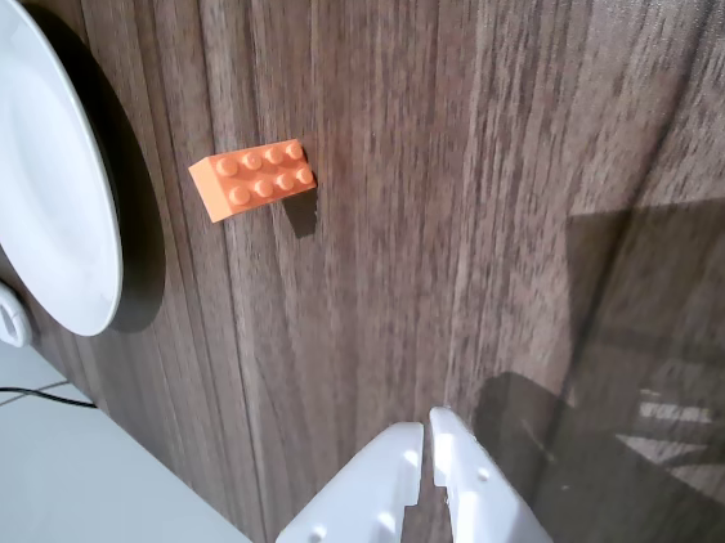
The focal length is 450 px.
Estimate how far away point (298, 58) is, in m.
0.134
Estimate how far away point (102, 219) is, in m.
0.231
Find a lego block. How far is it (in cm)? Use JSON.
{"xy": [236, 182], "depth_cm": 12.1}
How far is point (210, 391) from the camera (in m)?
0.245
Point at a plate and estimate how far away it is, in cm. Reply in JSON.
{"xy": [58, 237], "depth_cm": 27.7}
